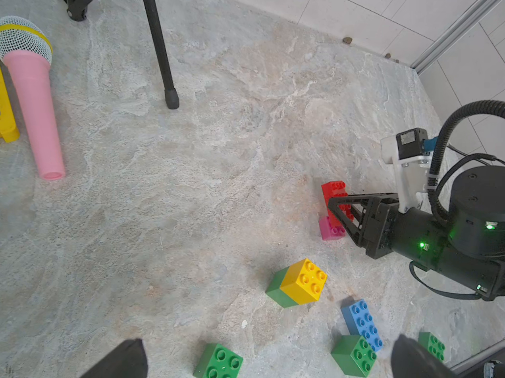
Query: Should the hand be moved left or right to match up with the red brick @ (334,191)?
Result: Right, no doubt.
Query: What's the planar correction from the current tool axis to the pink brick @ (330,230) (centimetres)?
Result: Aligning the claw with the pink brick @ (330,230) in the gripper's own frame takes 9.1 cm to the right and 12.9 cm down.
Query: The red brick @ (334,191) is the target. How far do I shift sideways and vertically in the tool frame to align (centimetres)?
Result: In the end effector's frame, pointing the fingers straight at the red brick @ (334,191) calls for a shift of 10.2 cm to the right and 9.1 cm down.
